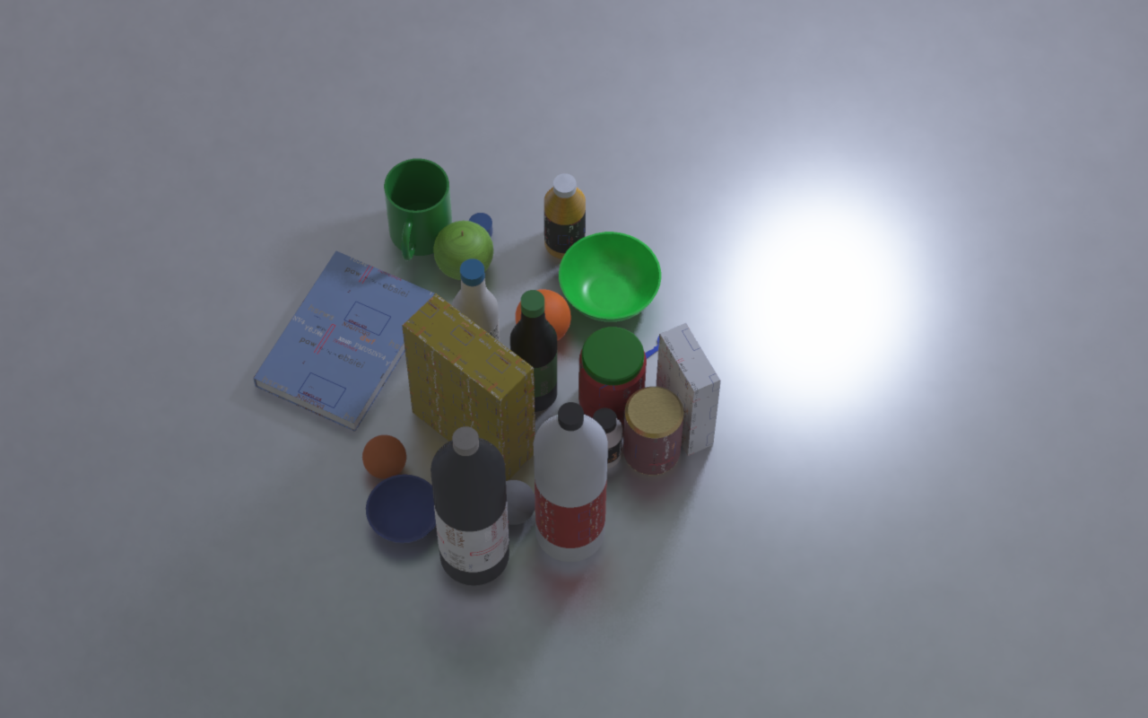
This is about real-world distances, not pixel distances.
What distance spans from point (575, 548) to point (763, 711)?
1.006 ft

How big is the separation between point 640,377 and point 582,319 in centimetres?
19.2

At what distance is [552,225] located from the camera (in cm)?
312.7

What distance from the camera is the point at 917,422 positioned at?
3067 mm

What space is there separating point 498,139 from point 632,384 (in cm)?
49.3

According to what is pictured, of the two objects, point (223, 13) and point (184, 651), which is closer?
point (184, 651)

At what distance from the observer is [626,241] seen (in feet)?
10.36

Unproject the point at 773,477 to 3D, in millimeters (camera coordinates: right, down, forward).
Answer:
(257, 152, 3027)

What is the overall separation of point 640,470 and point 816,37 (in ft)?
2.47

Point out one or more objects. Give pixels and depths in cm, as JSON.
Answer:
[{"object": "ball", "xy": [384, 456], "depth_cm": 297.9}, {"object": "bowl", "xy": [610, 275], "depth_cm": 317.2}]

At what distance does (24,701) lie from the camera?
9.419ft

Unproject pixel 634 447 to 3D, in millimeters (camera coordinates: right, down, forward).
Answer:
(77, 112, 2975)

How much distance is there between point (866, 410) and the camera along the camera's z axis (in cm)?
307.5

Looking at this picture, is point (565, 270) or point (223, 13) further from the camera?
point (223, 13)

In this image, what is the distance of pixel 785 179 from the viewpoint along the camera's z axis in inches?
128.21

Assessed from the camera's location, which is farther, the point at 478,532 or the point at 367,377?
the point at 367,377

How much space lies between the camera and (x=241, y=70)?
3.35 metres

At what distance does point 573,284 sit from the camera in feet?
10.34
